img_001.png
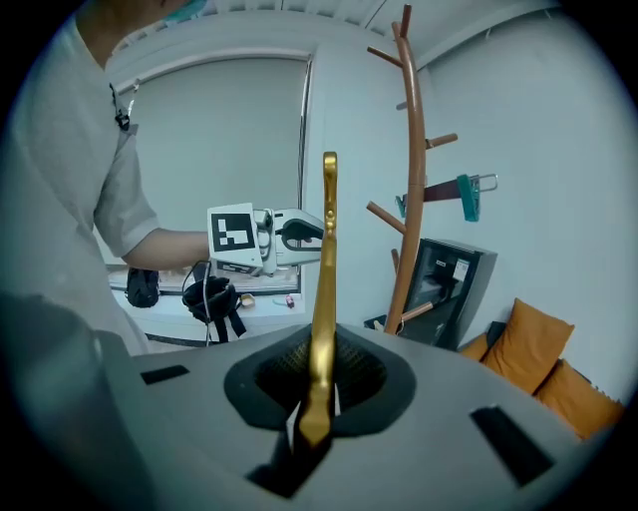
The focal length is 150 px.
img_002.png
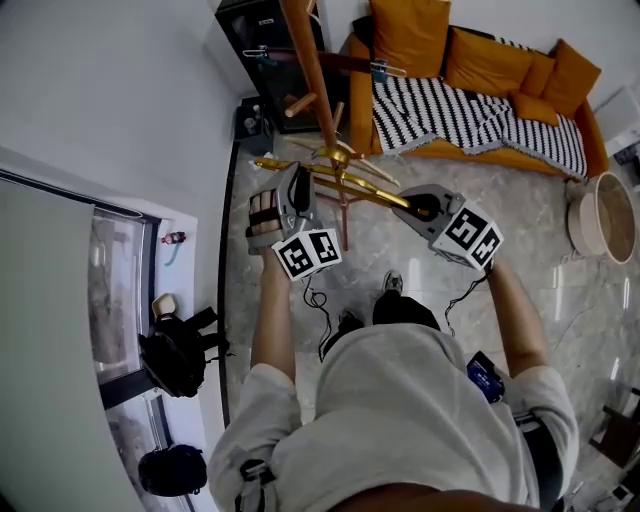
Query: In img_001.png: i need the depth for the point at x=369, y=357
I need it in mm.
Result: 65
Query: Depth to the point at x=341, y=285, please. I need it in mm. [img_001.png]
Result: 1177
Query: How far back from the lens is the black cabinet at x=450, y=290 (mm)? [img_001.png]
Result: 659
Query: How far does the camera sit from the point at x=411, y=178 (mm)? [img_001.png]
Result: 247
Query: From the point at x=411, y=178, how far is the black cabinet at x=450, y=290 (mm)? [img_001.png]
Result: 752
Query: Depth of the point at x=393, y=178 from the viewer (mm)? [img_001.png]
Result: 1050
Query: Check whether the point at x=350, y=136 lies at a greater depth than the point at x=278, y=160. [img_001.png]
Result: no
